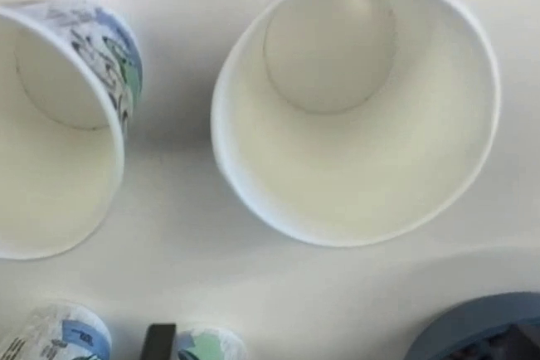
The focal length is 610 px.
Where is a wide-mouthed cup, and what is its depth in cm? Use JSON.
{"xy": [359, 108], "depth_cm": 29.5}
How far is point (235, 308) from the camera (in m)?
0.374
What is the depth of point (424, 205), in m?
0.207
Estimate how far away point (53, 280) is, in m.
0.370
